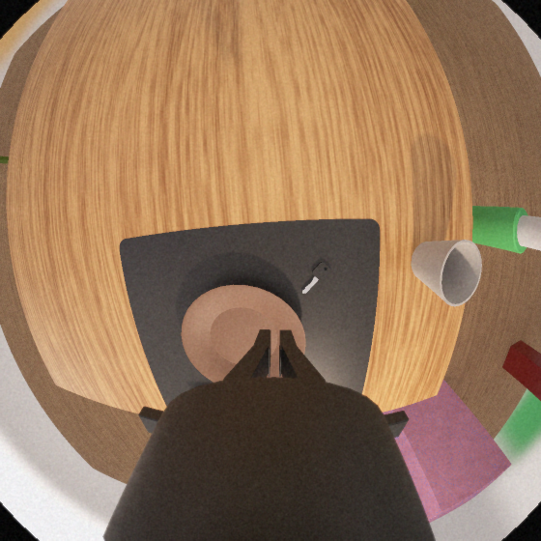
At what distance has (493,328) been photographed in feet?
4.142

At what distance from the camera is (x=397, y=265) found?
263 mm

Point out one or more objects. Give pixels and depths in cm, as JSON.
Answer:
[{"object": "cup", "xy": [454, 271], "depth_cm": 22.6}, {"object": "plate", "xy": [235, 327], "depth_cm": 28.5}, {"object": "key", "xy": [318, 275], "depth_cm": 26.5}]

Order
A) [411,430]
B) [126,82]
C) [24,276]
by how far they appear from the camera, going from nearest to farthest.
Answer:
[126,82], [24,276], [411,430]

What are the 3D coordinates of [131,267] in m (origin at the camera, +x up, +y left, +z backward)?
(0.005, 0.198, -0.274)

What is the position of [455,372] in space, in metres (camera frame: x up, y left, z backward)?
(-0.929, -1.686, -1.364)

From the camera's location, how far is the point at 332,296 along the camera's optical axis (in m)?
0.275

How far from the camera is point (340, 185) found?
243 millimetres

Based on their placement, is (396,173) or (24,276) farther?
(24,276)

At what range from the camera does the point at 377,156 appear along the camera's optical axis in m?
0.232

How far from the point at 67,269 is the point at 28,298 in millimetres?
236

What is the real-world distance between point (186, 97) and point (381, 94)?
0.265 metres

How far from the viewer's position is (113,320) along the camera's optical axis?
29.7 centimetres

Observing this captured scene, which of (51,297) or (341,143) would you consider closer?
(341,143)

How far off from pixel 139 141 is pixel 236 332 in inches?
11.81

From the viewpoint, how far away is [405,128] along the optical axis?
0.219 m

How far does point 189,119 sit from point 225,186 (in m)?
0.111

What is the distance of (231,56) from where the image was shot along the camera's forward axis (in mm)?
201
